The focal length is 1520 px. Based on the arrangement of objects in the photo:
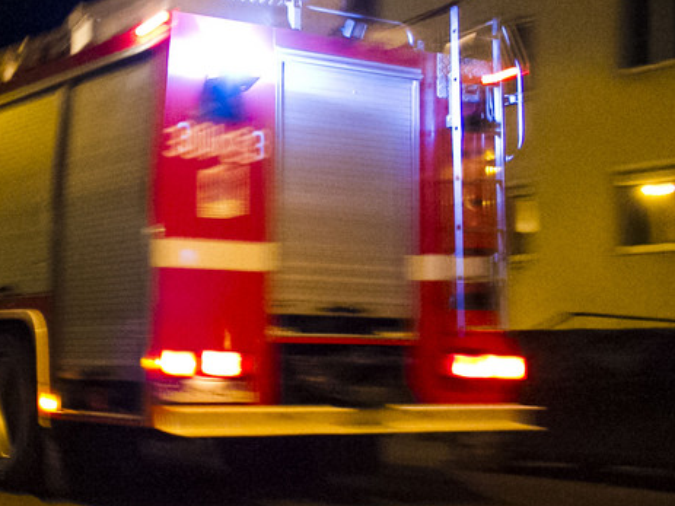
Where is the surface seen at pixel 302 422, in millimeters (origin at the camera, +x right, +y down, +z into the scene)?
(-217, 1018, 9283)

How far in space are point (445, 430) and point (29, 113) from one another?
3742mm

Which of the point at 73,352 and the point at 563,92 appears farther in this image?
the point at 563,92

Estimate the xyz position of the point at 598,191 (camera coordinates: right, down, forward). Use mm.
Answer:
(3724, -891, 22252)

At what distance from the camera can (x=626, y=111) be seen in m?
21.8

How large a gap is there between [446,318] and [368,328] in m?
0.60

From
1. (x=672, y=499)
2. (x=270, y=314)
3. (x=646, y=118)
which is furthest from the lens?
(x=646, y=118)

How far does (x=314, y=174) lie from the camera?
9.80m

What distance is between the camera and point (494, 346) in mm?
10410

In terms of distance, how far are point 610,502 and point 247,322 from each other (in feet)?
12.0

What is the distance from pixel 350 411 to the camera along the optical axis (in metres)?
9.56

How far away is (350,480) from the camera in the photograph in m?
12.6

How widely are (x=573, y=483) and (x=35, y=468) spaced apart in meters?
4.81

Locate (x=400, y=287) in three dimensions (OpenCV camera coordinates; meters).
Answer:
(0.41, 0.23, 10.25)

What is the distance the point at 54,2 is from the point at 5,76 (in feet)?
128

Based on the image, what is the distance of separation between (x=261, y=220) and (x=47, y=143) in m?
2.02

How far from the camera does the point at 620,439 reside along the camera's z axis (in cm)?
1251

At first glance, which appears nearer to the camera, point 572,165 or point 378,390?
point 378,390

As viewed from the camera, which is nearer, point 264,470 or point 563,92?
point 264,470

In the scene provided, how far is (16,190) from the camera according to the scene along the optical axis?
1097 cm

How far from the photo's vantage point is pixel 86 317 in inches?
384

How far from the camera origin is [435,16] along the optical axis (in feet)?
33.6

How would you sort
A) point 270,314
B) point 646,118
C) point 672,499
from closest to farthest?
point 270,314 → point 672,499 → point 646,118
